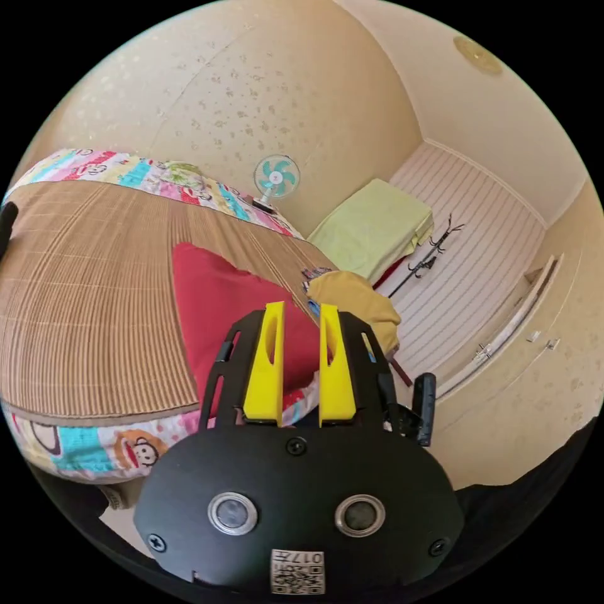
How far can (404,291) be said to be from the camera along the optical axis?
2092mm

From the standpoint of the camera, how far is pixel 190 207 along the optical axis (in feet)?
2.269

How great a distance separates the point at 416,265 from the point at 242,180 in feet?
7.478

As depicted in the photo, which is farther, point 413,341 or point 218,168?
point 413,341

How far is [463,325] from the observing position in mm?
1637

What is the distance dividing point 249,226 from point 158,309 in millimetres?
808

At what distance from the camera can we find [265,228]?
3.574ft

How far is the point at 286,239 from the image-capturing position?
1157 mm

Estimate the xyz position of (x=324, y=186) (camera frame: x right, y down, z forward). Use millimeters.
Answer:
(259, -1598, 2010)

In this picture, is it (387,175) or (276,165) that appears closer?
(276,165)

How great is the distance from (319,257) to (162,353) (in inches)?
46.55

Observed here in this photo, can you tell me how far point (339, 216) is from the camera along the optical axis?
2.294m

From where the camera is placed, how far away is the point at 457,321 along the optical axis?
1690 millimetres

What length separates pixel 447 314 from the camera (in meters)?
1.769

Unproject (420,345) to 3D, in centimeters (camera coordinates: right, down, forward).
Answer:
(147.6, 48.0, 196.2)

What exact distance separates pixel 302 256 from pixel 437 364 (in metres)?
2.127
